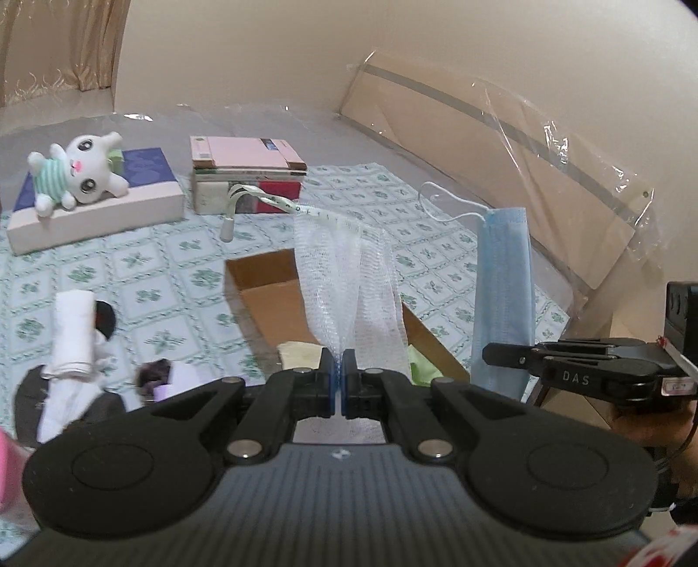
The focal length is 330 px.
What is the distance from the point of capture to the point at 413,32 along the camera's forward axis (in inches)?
51.25

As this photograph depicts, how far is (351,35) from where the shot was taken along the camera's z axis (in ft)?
4.497

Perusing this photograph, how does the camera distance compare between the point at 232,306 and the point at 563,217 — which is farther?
the point at 563,217

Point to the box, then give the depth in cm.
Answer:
(261, 297), 48.2 cm

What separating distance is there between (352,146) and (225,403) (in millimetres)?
1303

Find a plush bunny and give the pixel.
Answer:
[78, 174]

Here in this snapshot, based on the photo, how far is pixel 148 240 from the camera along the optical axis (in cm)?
49.4

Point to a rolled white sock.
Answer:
(72, 331)

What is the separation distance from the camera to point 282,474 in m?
0.052

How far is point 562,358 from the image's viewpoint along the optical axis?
0.576 ft

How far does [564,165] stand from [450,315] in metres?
0.885

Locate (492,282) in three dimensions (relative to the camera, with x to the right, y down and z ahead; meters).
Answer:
(0.123, 0.005, 0.245)

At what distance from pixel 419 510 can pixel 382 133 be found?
1.694m

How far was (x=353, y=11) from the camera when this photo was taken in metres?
1.269

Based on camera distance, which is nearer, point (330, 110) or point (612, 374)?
point (612, 374)

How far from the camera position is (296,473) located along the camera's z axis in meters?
0.053

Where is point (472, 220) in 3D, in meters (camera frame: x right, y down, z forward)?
(0.440, -0.189, 1.023)

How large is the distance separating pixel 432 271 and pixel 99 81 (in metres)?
1.983

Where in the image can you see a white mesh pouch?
(344, 279)

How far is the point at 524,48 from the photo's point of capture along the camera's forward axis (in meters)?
0.958

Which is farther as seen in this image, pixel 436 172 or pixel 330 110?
pixel 330 110

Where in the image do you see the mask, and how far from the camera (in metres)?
(501, 297), 0.238 metres
